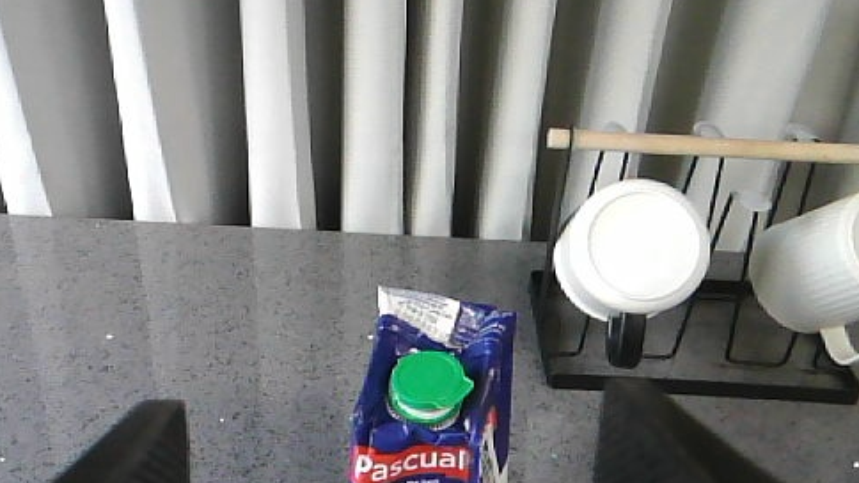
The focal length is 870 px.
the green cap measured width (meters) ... 0.032
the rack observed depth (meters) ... 0.678
